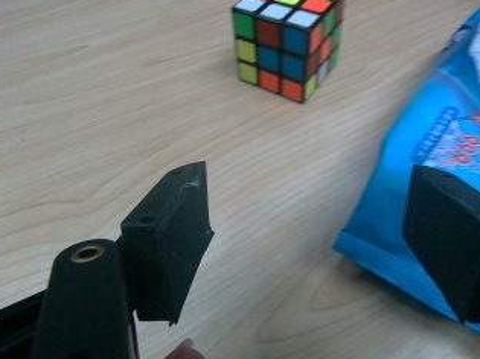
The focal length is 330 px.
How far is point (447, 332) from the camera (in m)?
0.148
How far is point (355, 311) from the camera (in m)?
0.154
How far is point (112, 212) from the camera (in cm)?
18.8
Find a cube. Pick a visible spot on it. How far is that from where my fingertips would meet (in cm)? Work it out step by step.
Where the fingertips would meet: pixel (305, 198), depth ≈ 11.4 cm
Cube: pixel (287, 25), depth ≈ 19.5 cm
Ahead = object depth − fingertip depth = 19.5 − 11.4 = 8.1 cm
Right of the fingertips ≈ -0.4 cm
Down from the fingertips ≈ -9.8 cm
Distance = √(ahead² + right² + down²) = √(8.1² + (-0.4)² + (-9.8)²) = 12.7 cm
